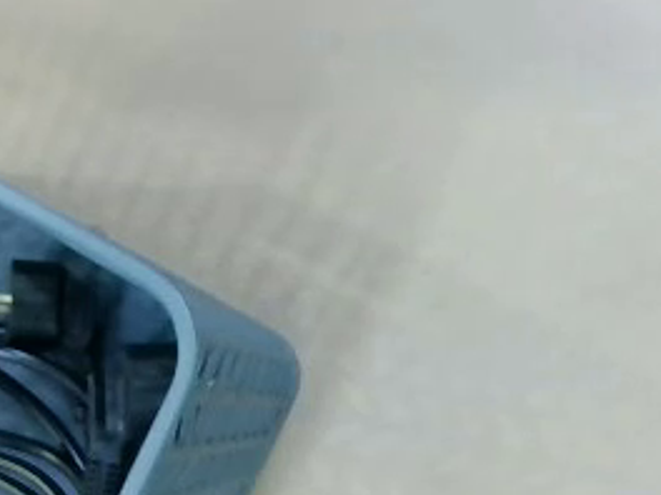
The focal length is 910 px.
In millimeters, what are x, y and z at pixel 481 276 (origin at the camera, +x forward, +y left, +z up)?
(337, -57, -10)

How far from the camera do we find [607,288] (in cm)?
32.4

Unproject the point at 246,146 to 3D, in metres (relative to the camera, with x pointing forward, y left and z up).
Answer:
(0.369, 0.034, 0.042)

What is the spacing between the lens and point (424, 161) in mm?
349

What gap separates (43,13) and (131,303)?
15.1cm

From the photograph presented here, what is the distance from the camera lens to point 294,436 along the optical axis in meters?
0.346

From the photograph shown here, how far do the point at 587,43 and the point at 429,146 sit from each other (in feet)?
0.244

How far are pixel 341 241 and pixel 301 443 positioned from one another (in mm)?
80

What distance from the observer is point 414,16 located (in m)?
0.359

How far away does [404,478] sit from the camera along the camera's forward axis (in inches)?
13.09

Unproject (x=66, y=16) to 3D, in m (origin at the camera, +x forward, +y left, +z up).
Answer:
(0.404, 0.122, 0.110)

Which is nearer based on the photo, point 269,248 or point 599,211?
point 599,211

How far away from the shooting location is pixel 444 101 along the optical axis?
0.350 metres

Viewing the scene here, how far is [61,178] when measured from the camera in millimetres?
391

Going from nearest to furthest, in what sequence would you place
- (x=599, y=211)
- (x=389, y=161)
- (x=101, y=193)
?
(x=599, y=211), (x=389, y=161), (x=101, y=193)

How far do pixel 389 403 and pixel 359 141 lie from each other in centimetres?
10.3

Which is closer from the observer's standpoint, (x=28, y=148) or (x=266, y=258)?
(x=266, y=258)

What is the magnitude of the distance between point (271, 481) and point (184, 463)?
0.338 ft

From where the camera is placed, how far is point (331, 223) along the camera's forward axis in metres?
0.355

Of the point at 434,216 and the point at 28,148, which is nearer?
the point at 434,216

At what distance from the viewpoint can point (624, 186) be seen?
32.7 cm

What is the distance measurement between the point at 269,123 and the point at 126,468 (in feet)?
0.495

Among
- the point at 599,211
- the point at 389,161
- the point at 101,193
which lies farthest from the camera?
the point at 101,193
